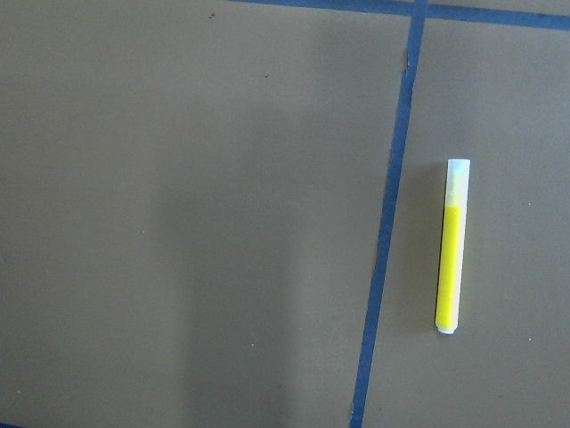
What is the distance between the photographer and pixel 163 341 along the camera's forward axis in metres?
0.351

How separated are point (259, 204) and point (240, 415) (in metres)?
0.179

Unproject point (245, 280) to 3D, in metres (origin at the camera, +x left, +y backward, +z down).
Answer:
(0.034, -0.340, 0.056)

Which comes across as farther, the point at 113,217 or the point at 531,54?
the point at 113,217

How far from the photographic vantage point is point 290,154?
12.93 inches

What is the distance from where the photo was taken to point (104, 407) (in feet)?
1.187

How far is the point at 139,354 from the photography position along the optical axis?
0.355 meters

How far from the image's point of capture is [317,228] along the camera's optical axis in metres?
0.330

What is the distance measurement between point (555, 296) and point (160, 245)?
12.40 inches

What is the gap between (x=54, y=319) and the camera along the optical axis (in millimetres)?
361

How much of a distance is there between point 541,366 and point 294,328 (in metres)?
0.195

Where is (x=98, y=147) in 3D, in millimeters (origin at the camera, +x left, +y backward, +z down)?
(157, -346, -55)

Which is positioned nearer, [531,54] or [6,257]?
[531,54]

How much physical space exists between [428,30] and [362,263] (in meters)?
0.185

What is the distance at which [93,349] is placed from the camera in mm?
359

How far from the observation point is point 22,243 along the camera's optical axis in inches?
14.15

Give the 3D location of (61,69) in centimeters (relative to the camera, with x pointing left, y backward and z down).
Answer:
(18.9, -34.4, -12.0)

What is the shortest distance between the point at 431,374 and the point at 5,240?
0.379 metres

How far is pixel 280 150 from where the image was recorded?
12.96 inches

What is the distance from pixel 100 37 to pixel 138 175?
11.8 centimetres
